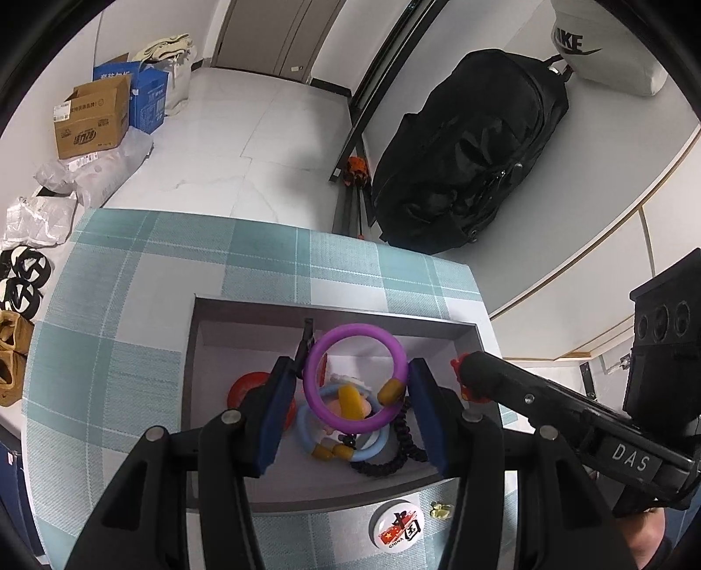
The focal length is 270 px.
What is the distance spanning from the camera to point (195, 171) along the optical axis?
773mm

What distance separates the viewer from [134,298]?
0.147m

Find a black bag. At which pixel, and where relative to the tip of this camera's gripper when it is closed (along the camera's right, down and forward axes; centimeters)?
(473, 148), offset (18.0, -25.2, 18.7)

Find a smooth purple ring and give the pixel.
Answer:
(357, 376)

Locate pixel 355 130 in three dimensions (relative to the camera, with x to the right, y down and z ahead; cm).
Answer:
(2.1, -59.9, 82.4)

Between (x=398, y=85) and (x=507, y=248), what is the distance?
0.958m

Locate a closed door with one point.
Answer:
(272, 34)

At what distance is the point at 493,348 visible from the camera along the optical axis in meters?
0.269

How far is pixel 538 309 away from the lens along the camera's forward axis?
1.445 feet

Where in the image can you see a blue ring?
(345, 443)

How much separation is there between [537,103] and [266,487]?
0.500 m

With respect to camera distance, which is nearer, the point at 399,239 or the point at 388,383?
the point at 388,383

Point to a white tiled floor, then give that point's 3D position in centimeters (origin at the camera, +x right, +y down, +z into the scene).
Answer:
(246, 145), at (-44.3, -65.4, 95.5)

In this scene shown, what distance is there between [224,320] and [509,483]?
28.9cm

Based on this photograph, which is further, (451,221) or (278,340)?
(451,221)

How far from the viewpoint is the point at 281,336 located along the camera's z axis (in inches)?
6.19

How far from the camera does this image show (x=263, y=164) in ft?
3.066

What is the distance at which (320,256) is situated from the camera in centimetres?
23.9

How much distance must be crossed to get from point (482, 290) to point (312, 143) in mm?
1115

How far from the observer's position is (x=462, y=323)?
175 millimetres

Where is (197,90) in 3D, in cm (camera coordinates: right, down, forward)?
(-93.8, -128.1, 108.6)

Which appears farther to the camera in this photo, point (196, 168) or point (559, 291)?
point (196, 168)

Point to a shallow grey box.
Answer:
(332,307)
